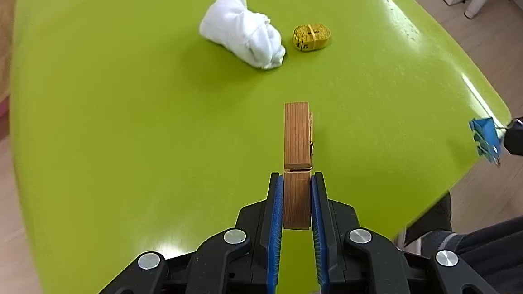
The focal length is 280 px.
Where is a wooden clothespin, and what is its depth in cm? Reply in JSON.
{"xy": [297, 119], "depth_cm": 13.4}
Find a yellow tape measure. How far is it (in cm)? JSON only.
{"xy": [309, 37], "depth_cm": 21.4}
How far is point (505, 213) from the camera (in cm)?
57.7
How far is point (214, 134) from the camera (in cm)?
18.6
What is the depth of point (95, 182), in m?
0.16
